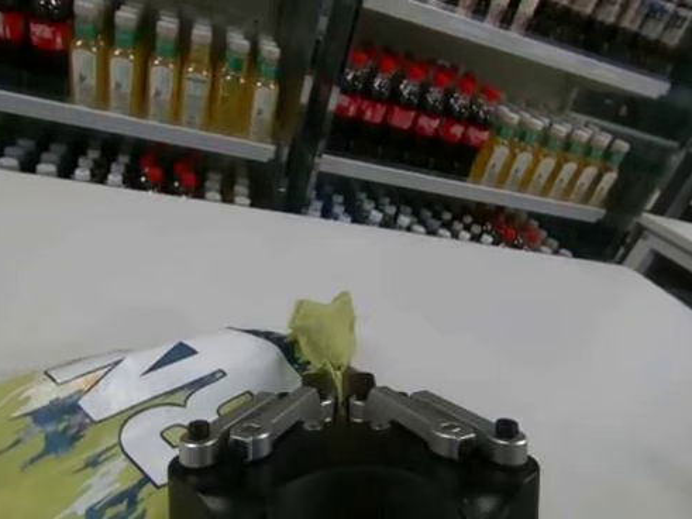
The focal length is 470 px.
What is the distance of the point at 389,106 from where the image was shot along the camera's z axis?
1.093m

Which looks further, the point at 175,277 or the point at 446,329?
the point at 446,329

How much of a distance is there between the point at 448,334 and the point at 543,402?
9.9 centimetres

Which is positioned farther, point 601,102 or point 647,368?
point 601,102

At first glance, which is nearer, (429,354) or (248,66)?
(429,354)

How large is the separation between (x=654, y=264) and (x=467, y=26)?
0.834m

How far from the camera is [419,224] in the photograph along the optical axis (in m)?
1.362

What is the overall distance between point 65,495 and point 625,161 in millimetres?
1529

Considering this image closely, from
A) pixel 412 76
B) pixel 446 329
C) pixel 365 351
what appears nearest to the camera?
pixel 365 351

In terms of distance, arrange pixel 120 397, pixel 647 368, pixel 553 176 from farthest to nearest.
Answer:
pixel 553 176 > pixel 647 368 > pixel 120 397

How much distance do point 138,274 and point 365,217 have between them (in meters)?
0.867

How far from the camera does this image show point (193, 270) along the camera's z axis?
41.9 cm

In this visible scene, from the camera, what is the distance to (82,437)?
9.21 inches

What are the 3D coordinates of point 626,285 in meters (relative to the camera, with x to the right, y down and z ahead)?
(0.424, 0.040, 0.738)

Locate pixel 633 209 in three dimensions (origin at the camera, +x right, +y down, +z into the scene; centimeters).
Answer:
(77.9, -13.5, 132.5)

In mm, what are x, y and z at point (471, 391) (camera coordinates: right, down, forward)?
(104, 111, 397)

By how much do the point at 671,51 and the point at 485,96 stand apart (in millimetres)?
503

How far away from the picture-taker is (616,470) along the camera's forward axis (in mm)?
372

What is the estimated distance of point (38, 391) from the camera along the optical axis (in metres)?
0.246

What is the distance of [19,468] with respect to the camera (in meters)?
0.212

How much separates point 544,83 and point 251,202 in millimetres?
1023

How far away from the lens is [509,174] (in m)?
1.264

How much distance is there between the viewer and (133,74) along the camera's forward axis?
897 mm
